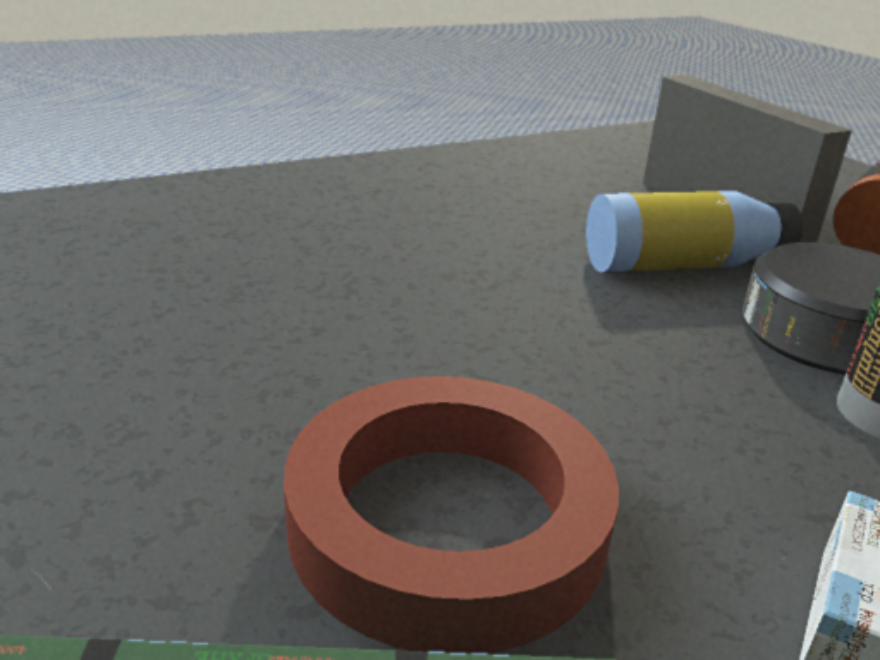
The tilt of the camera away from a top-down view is 60°.
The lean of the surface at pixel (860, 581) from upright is 90°.
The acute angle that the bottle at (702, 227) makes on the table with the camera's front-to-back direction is 77°.
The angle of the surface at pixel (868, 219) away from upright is 0°.
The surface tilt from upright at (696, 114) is 0°.
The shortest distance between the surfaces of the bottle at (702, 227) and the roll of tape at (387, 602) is 157 mm.
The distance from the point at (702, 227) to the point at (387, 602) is 303 mm.
